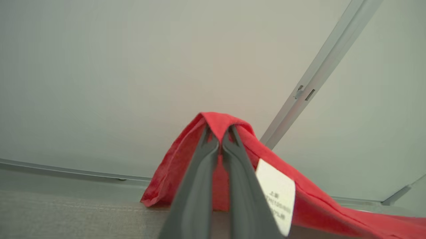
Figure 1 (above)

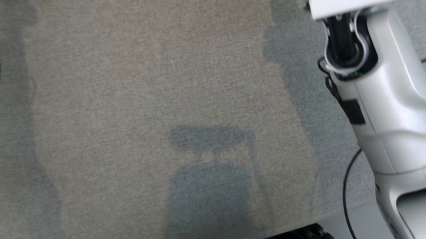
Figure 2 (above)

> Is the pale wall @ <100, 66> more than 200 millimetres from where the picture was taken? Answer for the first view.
Yep
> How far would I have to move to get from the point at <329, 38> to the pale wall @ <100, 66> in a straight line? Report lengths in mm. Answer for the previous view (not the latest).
It comes to 483 millimetres.
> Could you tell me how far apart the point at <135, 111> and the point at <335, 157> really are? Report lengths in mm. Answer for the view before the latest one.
682 millimetres
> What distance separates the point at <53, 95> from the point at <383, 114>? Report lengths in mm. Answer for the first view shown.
Best guess: 904 millimetres.
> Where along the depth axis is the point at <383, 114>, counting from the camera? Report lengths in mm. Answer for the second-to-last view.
The camera is 493 millimetres from the point at <383, 114>.
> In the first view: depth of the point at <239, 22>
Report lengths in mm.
Roughly 304 millimetres.
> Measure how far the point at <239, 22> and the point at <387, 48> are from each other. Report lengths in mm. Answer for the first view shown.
Around 388 millimetres, point to point.
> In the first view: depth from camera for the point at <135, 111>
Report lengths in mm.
The camera is 379 millimetres from the point at <135, 111>.
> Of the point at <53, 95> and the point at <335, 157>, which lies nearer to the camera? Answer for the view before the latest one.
The point at <53, 95> is in front.
